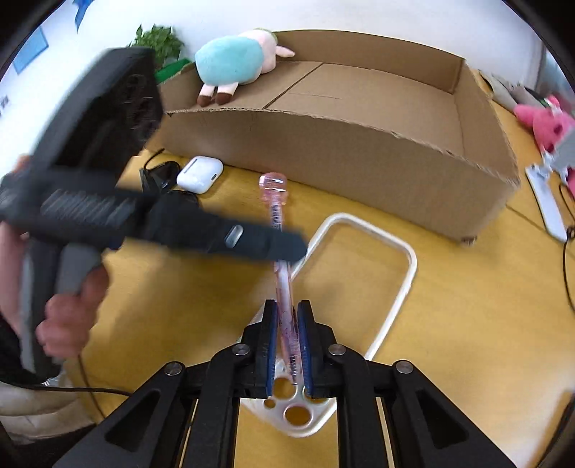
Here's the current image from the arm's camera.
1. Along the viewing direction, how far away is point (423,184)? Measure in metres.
About 0.109 metres.
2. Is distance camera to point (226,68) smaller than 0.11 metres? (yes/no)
No.
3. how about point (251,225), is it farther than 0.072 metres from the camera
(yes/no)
Yes.
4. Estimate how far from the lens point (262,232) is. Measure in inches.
About 3.8 inches.
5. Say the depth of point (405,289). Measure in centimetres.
About 12.7 centimetres.
